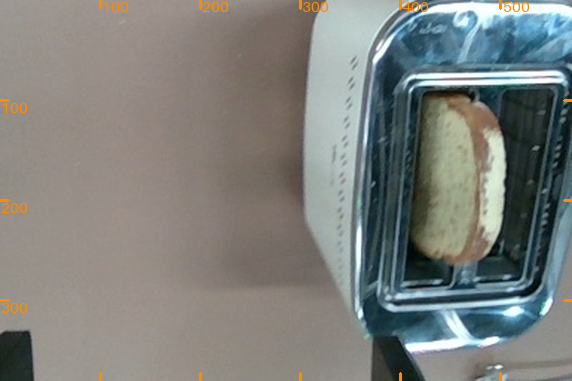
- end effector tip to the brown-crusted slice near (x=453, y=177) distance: 23.7 centimetres
